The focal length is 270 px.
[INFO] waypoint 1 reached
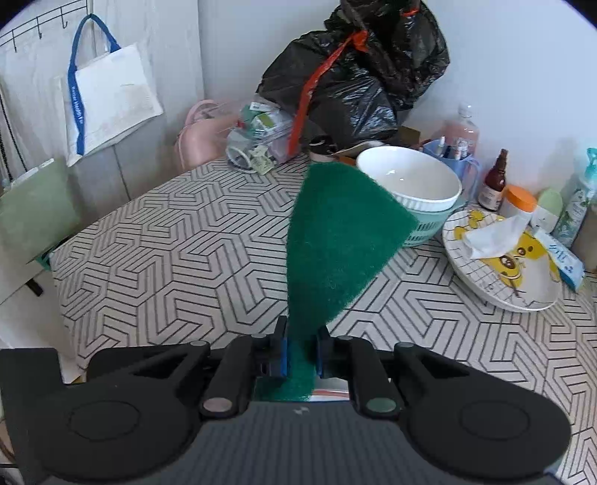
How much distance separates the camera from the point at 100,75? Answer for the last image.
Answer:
The camera is separated from the point at 100,75 by 471 millimetres.
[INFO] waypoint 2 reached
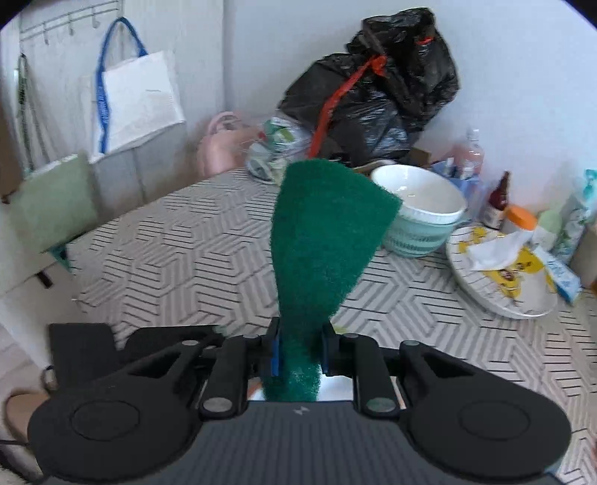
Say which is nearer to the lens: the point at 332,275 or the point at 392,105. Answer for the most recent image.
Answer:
Of the point at 332,275 and the point at 392,105, the camera is closer to the point at 332,275.
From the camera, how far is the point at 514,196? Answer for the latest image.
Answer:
The photo places the point at 514,196 at a depth of 428 millimetres.
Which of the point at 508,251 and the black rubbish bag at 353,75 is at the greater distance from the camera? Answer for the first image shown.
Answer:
Of the point at 508,251 and the black rubbish bag at 353,75, the one with the larger depth is the black rubbish bag at 353,75.
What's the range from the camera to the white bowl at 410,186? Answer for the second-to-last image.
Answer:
From the look of it, the white bowl at 410,186 is 367 millimetres from the camera.
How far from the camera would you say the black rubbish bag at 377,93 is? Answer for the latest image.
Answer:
The range from the camera to the black rubbish bag at 377,93 is 443 millimetres.
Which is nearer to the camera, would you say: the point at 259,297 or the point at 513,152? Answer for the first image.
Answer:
Of the point at 259,297 and the point at 513,152, the one in front from the camera's view is the point at 259,297.
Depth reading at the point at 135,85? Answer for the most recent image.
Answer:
The point at 135,85 sits 564 millimetres from the camera.
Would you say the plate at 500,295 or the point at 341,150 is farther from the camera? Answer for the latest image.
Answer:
Comparing the plate at 500,295 with the point at 341,150, the object at greater depth is the point at 341,150.
